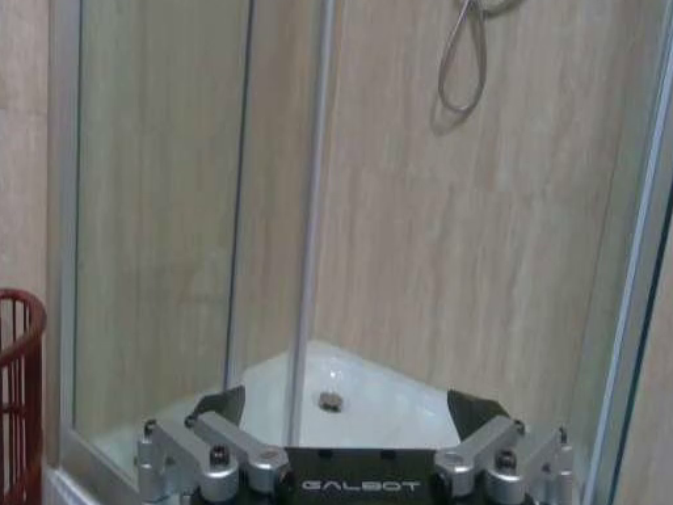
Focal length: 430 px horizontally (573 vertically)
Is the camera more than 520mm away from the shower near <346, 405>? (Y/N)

Y.

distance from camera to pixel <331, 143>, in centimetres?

128.8cm.

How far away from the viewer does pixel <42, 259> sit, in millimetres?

697mm.

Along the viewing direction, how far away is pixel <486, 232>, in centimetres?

116.6cm.

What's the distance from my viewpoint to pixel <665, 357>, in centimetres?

99.2cm.

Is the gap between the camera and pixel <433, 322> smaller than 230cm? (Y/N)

Y.

